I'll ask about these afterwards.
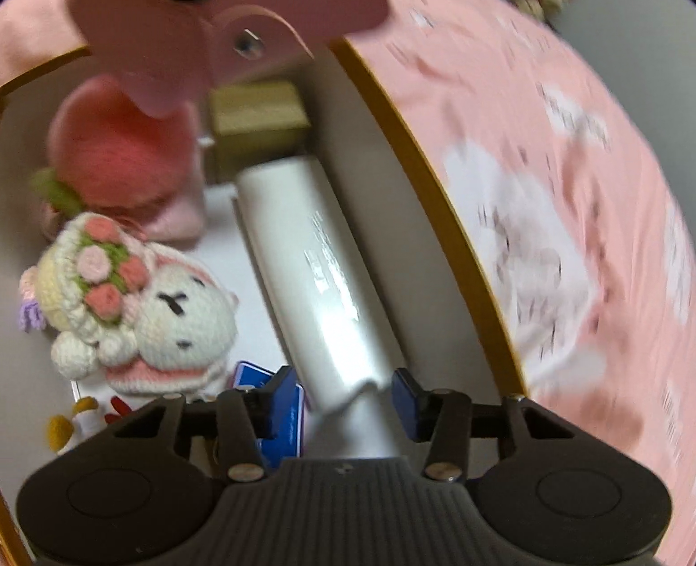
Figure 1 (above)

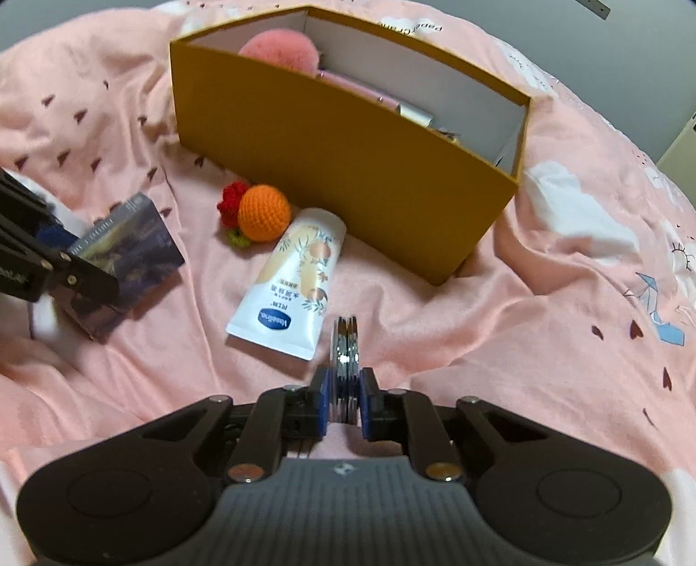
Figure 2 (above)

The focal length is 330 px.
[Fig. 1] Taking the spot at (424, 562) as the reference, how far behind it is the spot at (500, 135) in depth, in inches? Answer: approx. 10.4in
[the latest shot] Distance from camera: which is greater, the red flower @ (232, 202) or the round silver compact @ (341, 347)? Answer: the red flower
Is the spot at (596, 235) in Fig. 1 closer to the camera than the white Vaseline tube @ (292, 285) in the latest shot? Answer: no
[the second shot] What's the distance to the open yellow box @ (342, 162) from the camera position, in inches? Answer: approx. 8.8in
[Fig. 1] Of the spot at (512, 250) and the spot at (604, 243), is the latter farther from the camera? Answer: yes
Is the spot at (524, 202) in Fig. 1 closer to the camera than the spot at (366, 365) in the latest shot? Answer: no
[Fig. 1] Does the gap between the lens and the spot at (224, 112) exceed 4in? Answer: yes
